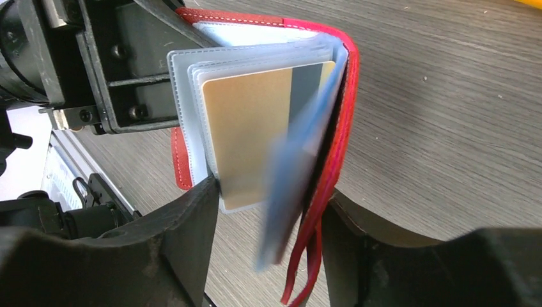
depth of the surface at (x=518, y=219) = 167 millimetres
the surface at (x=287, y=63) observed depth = 104 millimetres
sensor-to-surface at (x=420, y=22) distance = 194 millimetres
